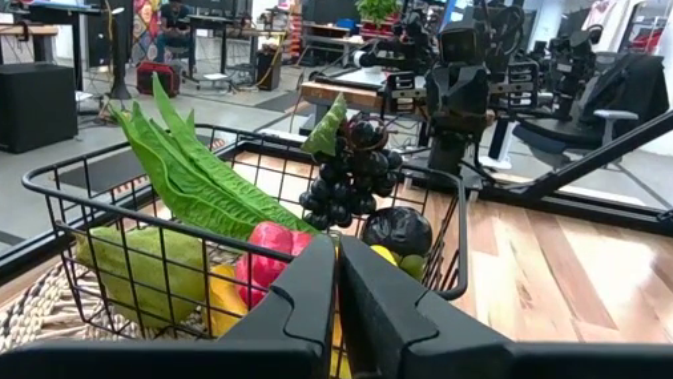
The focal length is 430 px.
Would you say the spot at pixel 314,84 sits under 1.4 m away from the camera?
no
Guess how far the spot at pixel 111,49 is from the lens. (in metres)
4.253 m
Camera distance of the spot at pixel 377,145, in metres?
0.365 m
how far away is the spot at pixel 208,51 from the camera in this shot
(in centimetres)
553.3 cm
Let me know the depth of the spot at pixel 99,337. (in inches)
12.7 in
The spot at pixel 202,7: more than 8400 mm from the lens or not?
no
